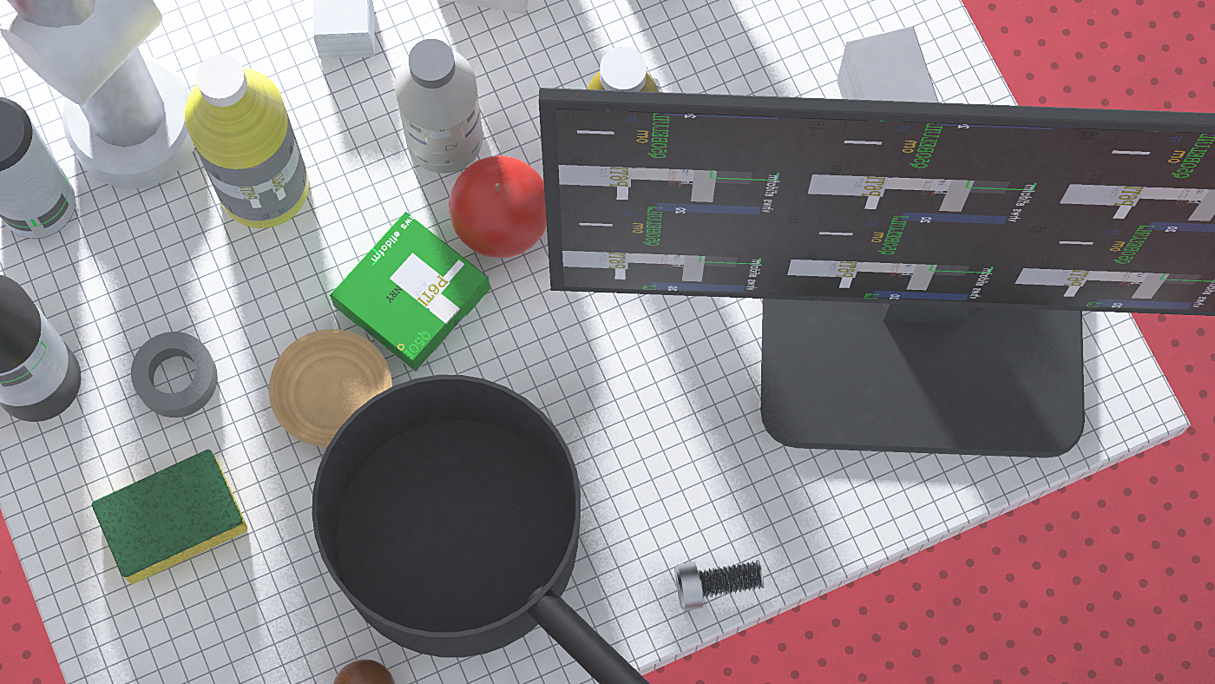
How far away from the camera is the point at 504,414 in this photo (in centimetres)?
148.5

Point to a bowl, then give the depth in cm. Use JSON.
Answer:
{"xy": [325, 383], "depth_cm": 152.9}

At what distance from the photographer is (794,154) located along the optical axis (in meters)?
1.23

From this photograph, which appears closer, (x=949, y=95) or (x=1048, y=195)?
(x=1048, y=195)

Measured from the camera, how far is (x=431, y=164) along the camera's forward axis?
1566 millimetres

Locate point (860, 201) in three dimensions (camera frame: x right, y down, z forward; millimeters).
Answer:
(146, -81, 1293)

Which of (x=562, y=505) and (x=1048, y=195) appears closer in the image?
(x=1048, y=195)

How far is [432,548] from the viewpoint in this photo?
149.5 centimetres

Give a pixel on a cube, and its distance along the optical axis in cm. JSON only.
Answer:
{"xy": [344, 29], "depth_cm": 156.8}

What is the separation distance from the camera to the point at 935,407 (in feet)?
4.98

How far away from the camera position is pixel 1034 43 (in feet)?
8.11

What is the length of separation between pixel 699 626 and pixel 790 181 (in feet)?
1.17

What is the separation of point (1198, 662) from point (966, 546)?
25.9 cm

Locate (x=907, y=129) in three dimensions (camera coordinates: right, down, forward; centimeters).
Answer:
(15.9, -11.3, 118.8)

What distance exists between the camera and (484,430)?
4.985ft

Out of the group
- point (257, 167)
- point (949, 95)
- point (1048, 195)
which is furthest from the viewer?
point (949, 95)

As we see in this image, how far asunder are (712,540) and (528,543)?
123 millimetres

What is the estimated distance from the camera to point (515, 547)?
1.50 m

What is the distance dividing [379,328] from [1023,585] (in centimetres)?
100.4
